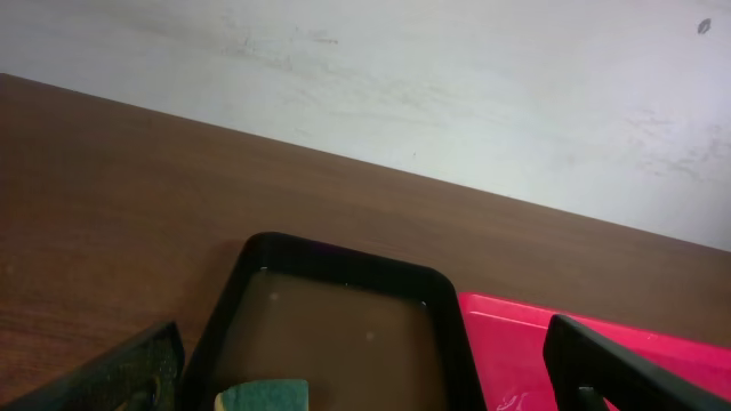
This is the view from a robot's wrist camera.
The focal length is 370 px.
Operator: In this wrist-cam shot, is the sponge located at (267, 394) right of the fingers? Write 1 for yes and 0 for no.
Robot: 0
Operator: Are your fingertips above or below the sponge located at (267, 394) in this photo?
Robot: above
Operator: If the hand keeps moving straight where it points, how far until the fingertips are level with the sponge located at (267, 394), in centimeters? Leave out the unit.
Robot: 7.4
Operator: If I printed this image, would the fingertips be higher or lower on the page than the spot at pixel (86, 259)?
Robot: lower
